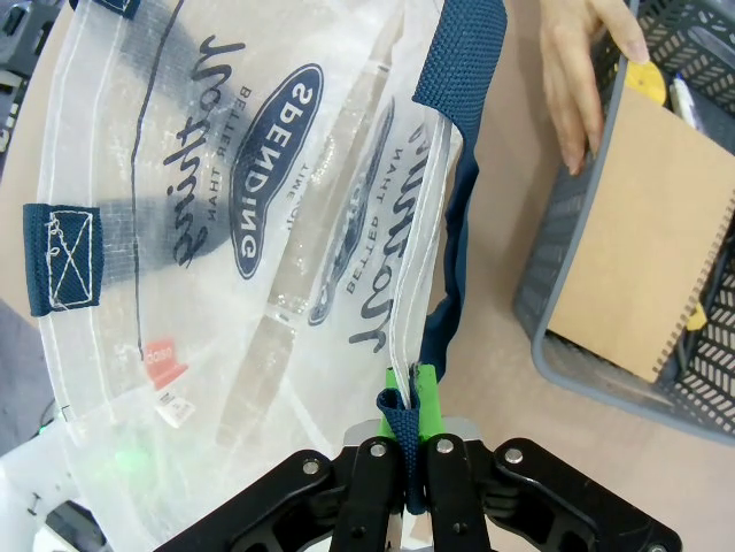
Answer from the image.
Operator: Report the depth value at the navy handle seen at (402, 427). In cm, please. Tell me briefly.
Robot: The depth is 10.8 cm.
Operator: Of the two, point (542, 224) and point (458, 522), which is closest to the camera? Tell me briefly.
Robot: Point (458, 522) is nearer.
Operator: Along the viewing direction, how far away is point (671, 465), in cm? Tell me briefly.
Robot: The depth is 36.4 cm.
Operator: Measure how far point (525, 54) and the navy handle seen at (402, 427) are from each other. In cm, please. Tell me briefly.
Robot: Around 35.3 cm.
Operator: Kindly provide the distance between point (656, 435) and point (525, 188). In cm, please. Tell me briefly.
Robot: Estimated: 31.3 cm.
